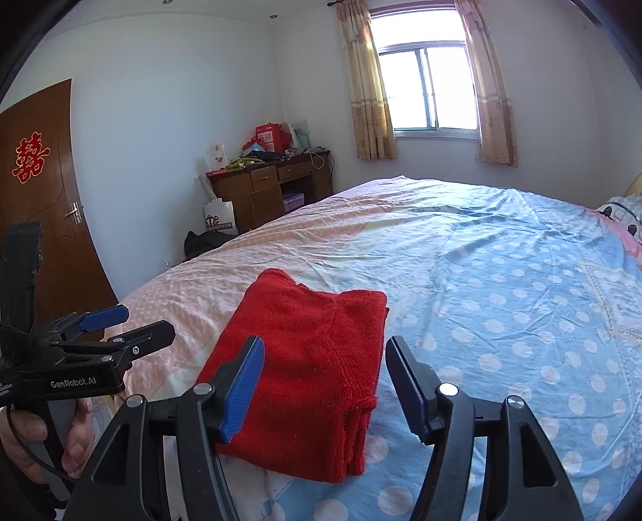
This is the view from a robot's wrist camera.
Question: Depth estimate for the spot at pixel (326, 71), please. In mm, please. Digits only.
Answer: 1953

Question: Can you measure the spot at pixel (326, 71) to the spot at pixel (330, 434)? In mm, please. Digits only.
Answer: 2904

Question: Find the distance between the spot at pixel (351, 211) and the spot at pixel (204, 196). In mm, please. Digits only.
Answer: 1762

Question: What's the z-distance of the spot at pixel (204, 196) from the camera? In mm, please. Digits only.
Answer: 1956

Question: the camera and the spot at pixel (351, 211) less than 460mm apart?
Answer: No.

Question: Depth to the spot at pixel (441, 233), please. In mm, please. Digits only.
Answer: 548

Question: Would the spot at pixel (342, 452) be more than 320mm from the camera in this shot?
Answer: No.

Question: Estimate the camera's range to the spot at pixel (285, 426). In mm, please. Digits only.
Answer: 171

